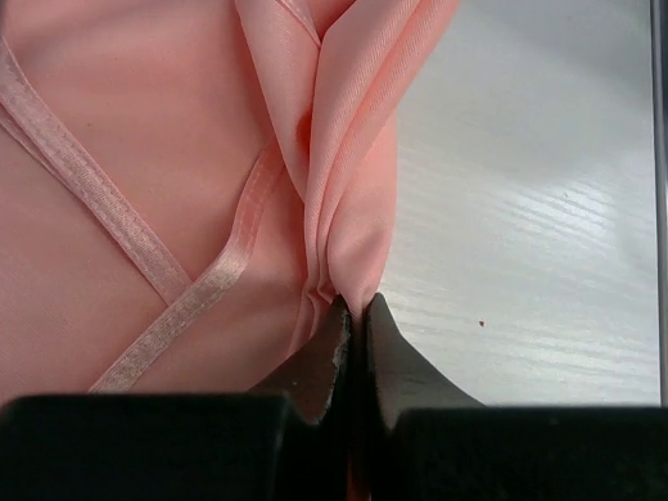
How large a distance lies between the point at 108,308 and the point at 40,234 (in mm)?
26

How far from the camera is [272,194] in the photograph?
0.502 ft

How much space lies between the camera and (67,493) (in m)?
0.03

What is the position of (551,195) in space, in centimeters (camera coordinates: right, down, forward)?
(9.0, -2.3, 20.2)

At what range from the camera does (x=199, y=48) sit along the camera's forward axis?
155 millimetres

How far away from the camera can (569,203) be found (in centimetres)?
20.5

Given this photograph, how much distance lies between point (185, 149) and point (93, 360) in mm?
63

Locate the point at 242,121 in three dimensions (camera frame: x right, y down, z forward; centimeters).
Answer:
(-2.8, -4.0, 15.6)

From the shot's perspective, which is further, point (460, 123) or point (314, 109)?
point (460, 123)

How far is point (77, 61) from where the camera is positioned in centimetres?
14.2

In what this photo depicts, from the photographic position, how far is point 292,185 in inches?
6.14

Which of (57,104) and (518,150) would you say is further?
(518,150)

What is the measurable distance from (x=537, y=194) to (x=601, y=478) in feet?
0.61

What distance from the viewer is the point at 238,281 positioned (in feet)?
0.47

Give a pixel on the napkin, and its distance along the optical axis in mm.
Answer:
[136,126], 146 mm

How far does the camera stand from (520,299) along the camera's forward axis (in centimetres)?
18.5

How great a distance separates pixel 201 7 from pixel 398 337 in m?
0.12
